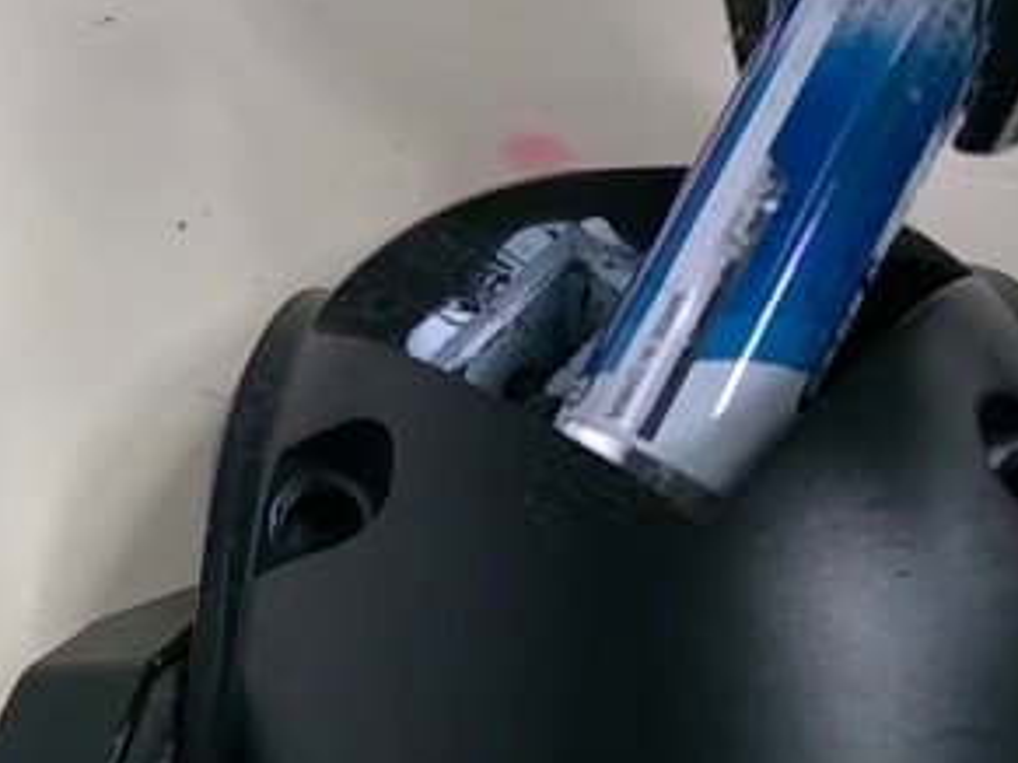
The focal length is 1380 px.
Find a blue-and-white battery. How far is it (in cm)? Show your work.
Location: (778, 232)
Opposite edges: (715, 132), (896, 231)
Size in pixels = √((896 - 715)² + (231 - 132)²) = 206 px
True size ≈ 1.2 cm
Distance from the camera = focal length · true size / size in pixels = 1380 · 1.2 / 206 = 8.0 cm
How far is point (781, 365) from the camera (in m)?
0.080
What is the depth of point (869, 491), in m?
0.080
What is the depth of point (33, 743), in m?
0.073
